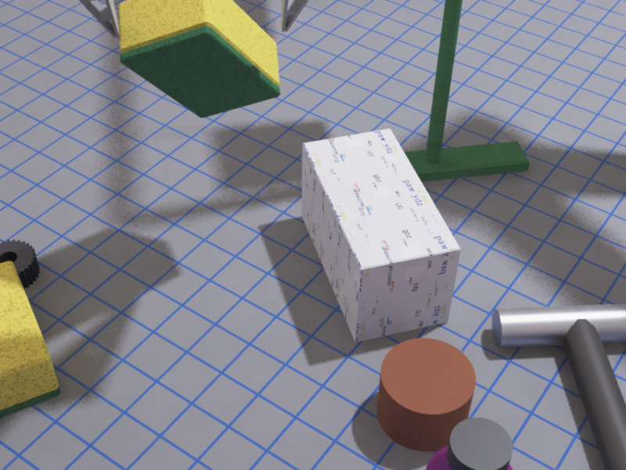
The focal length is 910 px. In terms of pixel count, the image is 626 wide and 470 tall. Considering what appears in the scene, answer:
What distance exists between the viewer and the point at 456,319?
2.113 ft

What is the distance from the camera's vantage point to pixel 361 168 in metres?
0.649

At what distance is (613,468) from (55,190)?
0.470 meters

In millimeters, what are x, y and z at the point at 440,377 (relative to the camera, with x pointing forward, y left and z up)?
(558, -78, -87)

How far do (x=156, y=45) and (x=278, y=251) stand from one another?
215mm

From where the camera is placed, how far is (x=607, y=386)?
572mm

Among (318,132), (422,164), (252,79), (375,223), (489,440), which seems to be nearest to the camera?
(489,440)

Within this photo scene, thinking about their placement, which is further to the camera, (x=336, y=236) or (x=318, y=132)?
(x=318, y=132)

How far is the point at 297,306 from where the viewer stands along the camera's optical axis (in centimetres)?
65.1

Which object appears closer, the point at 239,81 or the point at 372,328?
the point at 239,81

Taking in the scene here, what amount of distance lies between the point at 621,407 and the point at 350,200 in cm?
21.9

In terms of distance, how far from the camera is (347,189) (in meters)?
0.632

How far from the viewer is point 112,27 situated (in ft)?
1.760

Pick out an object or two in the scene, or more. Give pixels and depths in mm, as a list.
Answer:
- box [377,234]: 600 mm
- sponge [199,52]: 534 mm
- cylinder [424,393]: 549 mm

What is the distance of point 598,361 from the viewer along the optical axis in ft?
1.925

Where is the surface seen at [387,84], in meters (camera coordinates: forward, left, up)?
(0.855, -0.070, 0.142)

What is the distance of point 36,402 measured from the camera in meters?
0.584

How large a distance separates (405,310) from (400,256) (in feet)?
0.167
